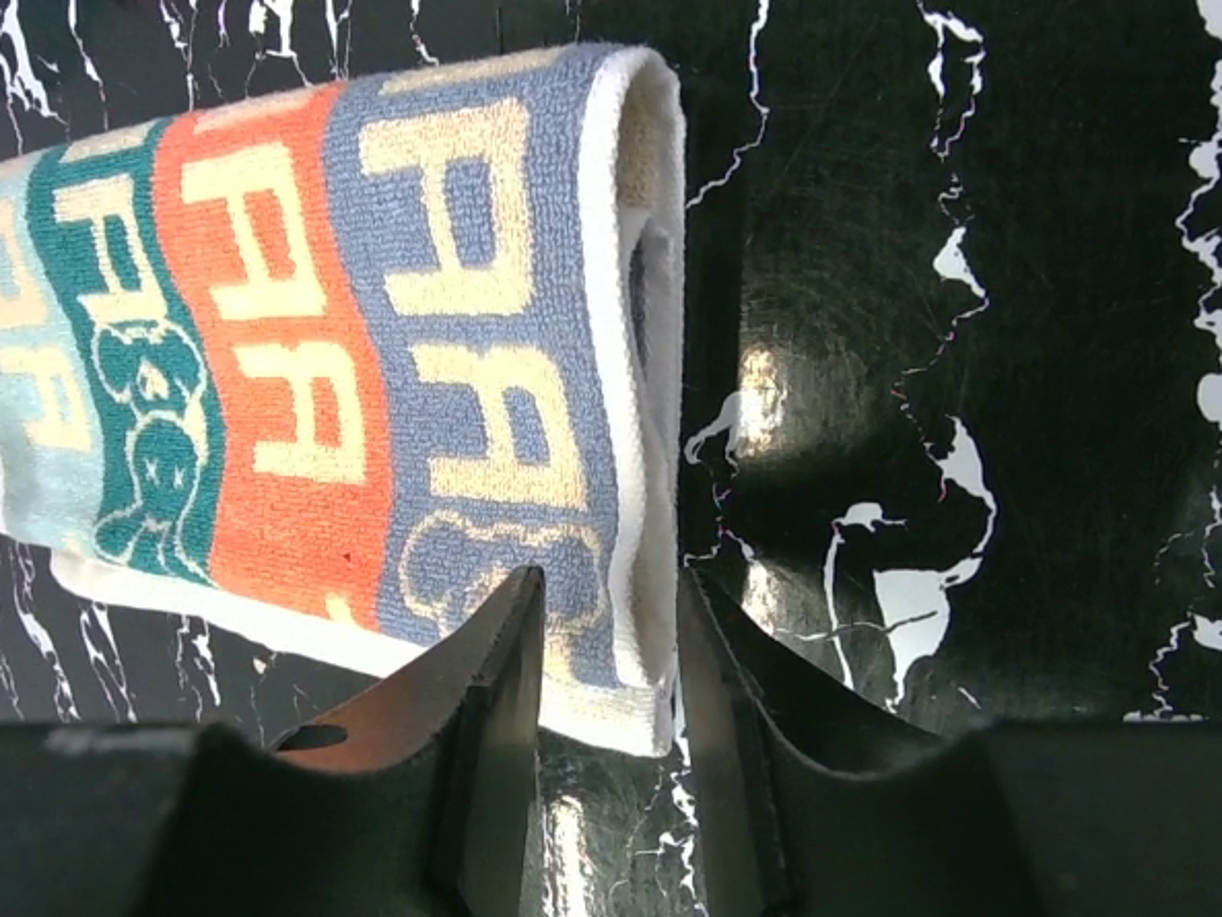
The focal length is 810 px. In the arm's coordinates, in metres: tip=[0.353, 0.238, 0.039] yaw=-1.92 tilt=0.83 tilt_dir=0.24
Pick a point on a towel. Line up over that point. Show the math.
Towel: pixel (318, 357)
Spot straight below the gripper: (624, 581)
Gap right in the picture ~ -0.081 m
Gap up in the picture ~ 0.041 m
Picture right, in the arm's axes = (cos(yaw), sin(yaw)) = (cos(-1.92), sin(-1.92)) = (-0.342, -0.940)
Picture up, in the arm's axes = (-sin(yaw), cos(yaw)) = (0.940, -0.342)
Move = gap right * picture right + gap up * picture up = -0.081 * (-0.342, -0.940) + 0.041 * (0.940, -0.342) = (0.066, 0.062) m
Goal = tip + move = (0.353, 0.238) + (0.066, 0.062) = (0.419, 0.300) m
Length of the move = sqrt(0.066**2 + 0.062**2) = 0.091 m
Lined up before the move (within 0.02 m)? 0.091 >= 0.02, so no
